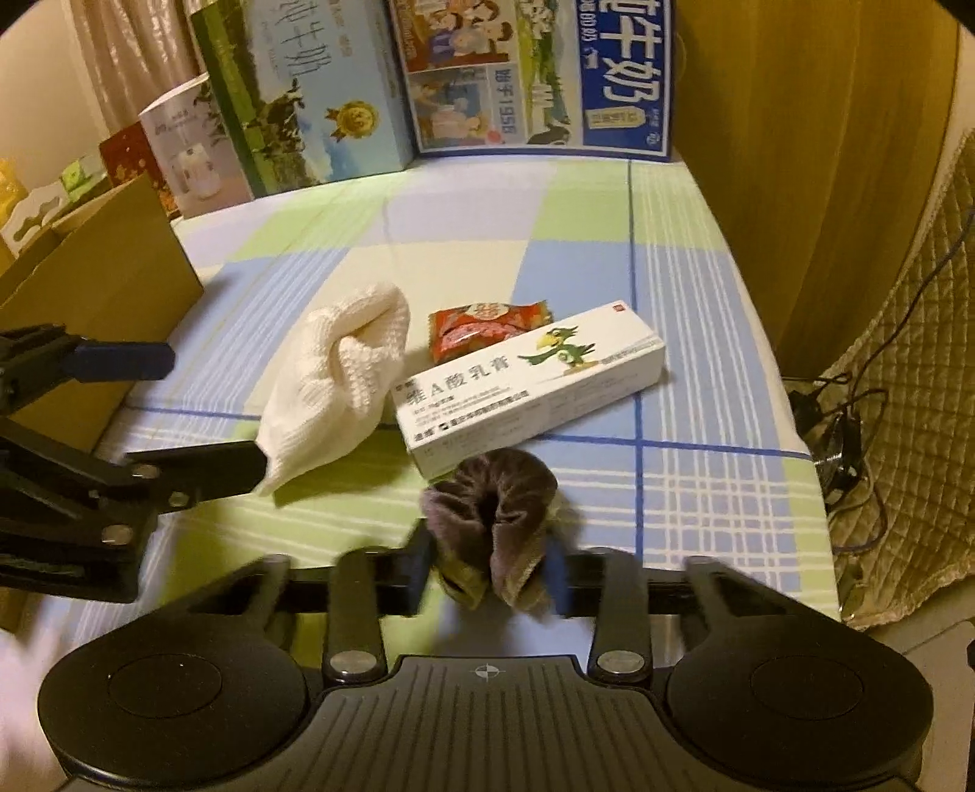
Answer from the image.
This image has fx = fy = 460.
**Question:** If objects in the photo were listed from top to bottom, which of the green bird or the dark brown velvet scrunchie would come later?
A) the dark brown velvet scrunchie
B) the green bird
**Answer:** A)

**Question:** If the picture were mirrored top-to-bottom, would the dark brown velvet scrunchie then sit nearer the bottom edge than the green bird?
A) no
B) yes
**Answer:** A)

